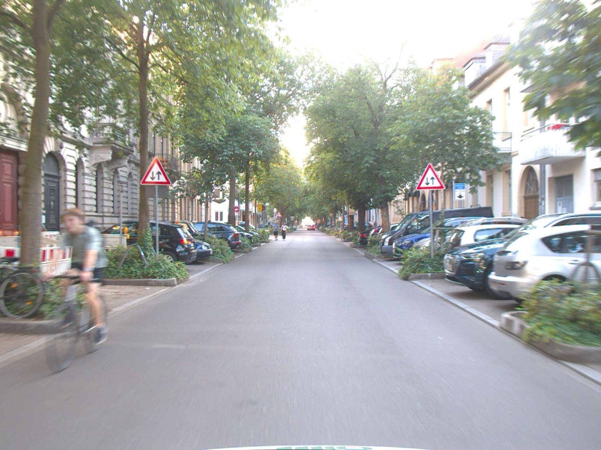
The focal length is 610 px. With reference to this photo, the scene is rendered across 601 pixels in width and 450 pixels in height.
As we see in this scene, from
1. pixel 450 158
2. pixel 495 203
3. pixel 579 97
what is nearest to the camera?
pixel 579 97

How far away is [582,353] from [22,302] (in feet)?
25.6

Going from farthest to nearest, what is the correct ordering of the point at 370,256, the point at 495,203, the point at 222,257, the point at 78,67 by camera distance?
the point at 495,203 → the point at 370,256 → the point at 222,257 → the point at 78,67

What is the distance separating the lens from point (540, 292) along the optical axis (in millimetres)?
8599

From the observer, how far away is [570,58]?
9016 millimetres

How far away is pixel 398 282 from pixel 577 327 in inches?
393

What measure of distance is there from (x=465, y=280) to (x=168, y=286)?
25.1ft

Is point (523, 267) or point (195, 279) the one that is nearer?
point (523, 267)

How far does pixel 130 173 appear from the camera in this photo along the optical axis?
3448cm

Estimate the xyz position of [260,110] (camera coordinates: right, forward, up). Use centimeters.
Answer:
(-220, 3288, 594)

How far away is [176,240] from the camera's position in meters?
19.9

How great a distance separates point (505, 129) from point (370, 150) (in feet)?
22.0

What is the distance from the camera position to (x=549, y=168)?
2443 centimetres

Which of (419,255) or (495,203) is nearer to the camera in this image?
(419,255)

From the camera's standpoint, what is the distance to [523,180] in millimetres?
27445

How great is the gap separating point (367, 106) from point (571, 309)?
2618cm

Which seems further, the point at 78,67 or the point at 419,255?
the point at 419,255

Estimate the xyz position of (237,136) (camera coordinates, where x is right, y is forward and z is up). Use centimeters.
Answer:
(-275, 2667, 372)

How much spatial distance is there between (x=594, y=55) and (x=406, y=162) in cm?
2622

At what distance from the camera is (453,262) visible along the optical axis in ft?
44.0

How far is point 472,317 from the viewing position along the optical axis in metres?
10.7

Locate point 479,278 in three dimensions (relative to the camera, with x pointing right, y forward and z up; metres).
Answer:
(3.70, 12.61, -1.07)

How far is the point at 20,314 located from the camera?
918cm
